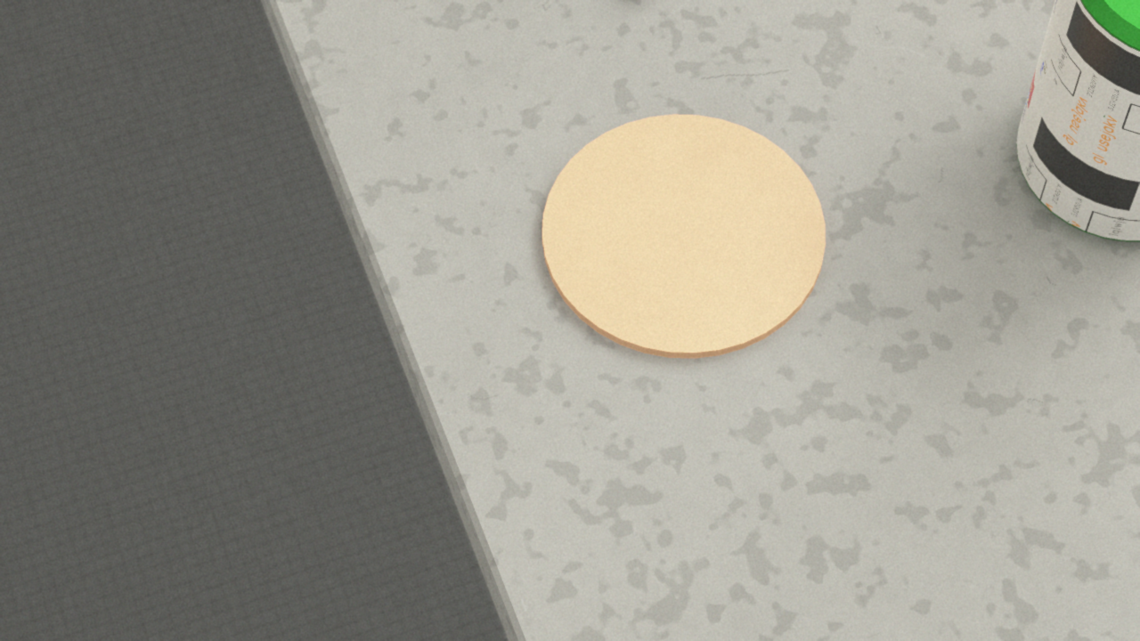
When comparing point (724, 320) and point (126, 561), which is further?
point (126, 561)

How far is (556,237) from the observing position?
2.597ft

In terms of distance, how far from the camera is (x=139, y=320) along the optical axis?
183.0 cm

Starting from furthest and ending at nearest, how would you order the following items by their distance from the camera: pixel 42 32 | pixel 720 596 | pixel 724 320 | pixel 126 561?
1. pixel 42 32
2. pixel 126 561
3. pixel 724 320
4. pixel 720 596

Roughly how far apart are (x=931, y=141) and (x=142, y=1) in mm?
1299

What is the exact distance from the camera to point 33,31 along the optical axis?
1978 millimetres

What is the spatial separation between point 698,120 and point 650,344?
3.71 inches

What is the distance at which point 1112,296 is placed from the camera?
0.784 m

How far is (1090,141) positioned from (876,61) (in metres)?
0.107

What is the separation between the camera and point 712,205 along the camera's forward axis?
0.798 meters

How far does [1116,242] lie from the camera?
0.795m

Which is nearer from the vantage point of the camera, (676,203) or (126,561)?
(676,203)

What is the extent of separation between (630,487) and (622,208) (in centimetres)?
10.7

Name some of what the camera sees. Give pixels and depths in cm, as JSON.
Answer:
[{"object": "coaster", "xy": [683, 236], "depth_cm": 79.2}]

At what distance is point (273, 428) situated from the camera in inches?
70.08

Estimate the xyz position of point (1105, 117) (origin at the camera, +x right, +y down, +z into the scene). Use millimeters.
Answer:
(173, -66, 738)

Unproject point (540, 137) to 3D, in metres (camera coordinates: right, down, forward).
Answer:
(-0.011, -0.066, 0.818)

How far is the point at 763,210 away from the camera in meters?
0.797
